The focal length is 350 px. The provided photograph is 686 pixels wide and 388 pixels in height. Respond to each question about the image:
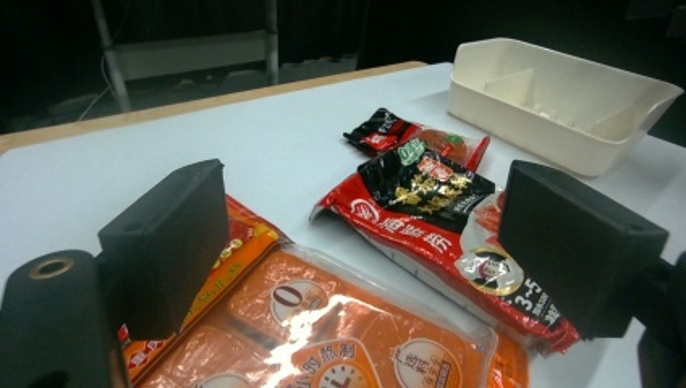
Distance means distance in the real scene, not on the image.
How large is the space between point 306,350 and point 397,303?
6.4 centimetres

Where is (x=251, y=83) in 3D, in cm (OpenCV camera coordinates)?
(-57.0, -69.3, 218.5)

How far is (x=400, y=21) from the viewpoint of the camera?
150.9 cm

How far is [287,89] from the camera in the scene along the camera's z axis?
1.806ft

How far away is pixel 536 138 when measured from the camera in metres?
0.418

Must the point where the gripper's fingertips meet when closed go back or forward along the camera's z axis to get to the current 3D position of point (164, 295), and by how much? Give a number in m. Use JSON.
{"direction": "back", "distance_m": 0.039}

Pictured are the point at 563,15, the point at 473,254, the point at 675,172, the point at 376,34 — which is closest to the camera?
the point at 473,254

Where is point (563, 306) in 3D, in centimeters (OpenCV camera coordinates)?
(5.1, 2.6, 8.1)

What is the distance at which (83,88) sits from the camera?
5.847 ft

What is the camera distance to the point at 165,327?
0.071 meters

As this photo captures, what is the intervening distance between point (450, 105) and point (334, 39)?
93.63 inches

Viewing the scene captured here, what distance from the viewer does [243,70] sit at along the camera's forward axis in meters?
2.294

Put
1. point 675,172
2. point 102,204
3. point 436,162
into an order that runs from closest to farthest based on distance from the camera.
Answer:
point 102,204, point 436,162, point 675,172

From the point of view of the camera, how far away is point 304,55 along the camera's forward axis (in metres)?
2.561

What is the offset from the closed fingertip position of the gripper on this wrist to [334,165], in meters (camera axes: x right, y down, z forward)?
(-0.014, -0.026, 0.266)

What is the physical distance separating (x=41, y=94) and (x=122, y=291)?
217.7cm

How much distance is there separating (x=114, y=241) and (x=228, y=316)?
154 mm

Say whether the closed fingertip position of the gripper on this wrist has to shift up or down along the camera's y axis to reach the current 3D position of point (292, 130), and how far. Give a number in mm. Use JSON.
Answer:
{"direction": "up", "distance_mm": 74}

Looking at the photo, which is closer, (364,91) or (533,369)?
(533,369)

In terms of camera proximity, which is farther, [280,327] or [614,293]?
[280,327]

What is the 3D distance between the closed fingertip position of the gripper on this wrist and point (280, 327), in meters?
0.126

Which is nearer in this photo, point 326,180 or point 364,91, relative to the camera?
point 326,180

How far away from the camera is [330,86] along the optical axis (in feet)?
1.817

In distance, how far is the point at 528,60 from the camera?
20.30 inches

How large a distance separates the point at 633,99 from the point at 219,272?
0.516 metres

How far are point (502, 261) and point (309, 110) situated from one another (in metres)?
0.329

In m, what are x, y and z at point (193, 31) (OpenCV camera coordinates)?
(-0.840, -0.916, 1.959)
